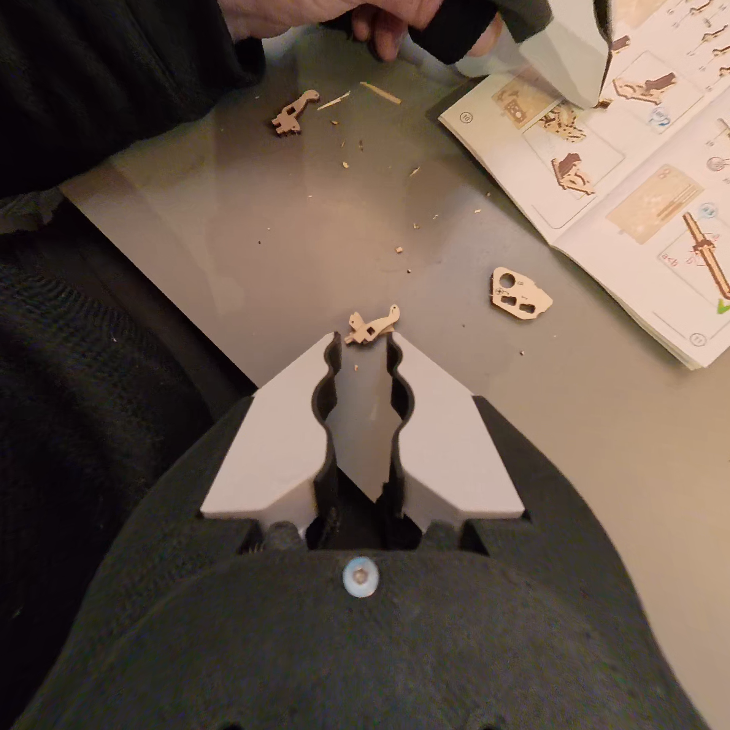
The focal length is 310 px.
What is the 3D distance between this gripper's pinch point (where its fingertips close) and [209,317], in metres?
0.092

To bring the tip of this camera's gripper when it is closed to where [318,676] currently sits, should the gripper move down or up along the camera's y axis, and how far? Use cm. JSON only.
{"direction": "down", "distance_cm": 5.5}

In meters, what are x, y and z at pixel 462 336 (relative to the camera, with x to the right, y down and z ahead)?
(0.051, -0.015, 0.160)

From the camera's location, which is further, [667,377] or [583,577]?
[667,377]

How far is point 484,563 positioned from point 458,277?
0.140 metres

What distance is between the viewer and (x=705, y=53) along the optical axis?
6.28 inches

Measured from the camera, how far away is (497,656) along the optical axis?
0.041m

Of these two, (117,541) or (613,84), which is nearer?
(117,541)

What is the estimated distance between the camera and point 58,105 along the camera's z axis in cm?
15.0

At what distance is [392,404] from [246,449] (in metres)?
0.055

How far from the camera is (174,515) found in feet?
0.202

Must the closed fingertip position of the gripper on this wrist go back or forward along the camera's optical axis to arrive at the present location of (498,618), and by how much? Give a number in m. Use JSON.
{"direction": "back", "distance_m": 0.107}

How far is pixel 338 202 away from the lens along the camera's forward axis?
0.568 ft

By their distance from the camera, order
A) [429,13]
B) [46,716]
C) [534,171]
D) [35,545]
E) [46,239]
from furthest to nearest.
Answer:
[46,239] → [534,171] → [429,13] → [35,545] → [46,716]

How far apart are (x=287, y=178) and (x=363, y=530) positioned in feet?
0.651

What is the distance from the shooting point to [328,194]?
0.174 m

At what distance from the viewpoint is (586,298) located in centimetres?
15.6

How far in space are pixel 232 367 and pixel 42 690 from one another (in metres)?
0.140

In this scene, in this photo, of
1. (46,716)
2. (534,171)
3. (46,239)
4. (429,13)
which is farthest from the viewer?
(46,239)

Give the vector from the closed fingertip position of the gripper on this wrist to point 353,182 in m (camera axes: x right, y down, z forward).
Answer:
(-0.007, -0.088, 0.021)

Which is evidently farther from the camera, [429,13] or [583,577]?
[429,13]

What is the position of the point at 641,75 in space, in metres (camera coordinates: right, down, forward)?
(0.146, -0.153, 0.162)

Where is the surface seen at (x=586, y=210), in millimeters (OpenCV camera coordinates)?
(115, -80, 159)

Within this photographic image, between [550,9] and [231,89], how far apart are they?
0.503 ft

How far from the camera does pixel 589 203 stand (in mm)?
159

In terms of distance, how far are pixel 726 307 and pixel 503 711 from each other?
0.656ft

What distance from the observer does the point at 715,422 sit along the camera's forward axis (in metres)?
0.145
